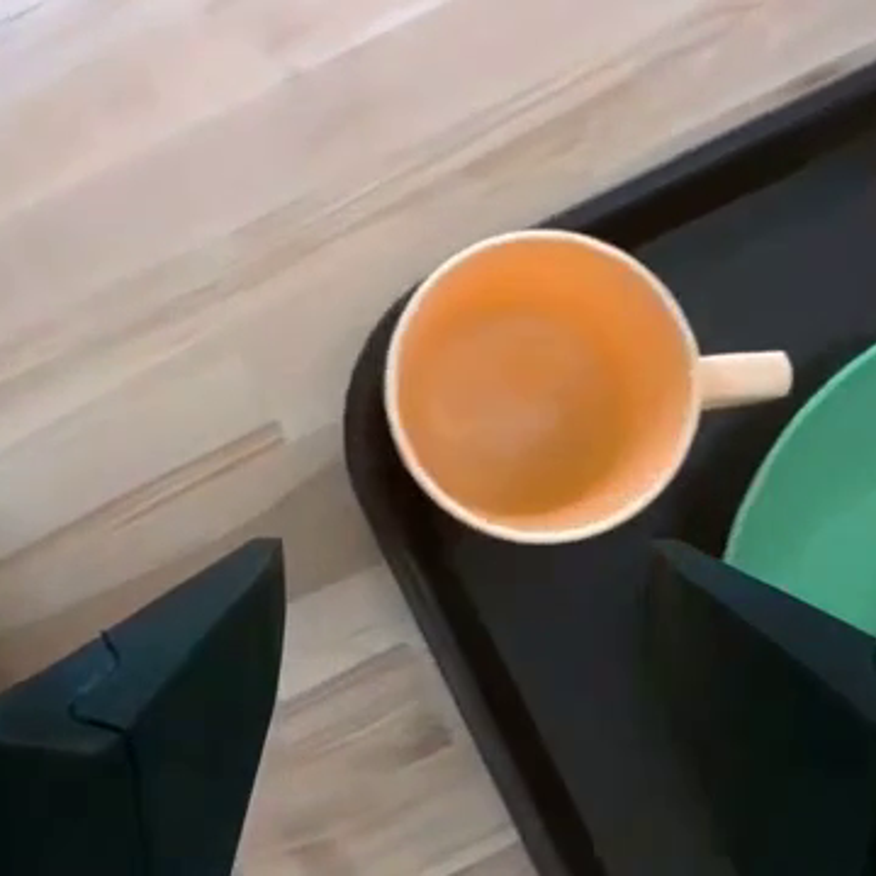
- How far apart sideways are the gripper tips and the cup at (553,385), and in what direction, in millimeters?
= right 45
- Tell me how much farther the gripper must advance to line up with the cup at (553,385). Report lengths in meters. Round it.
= 0.19
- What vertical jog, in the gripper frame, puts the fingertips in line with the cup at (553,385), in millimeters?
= down 25
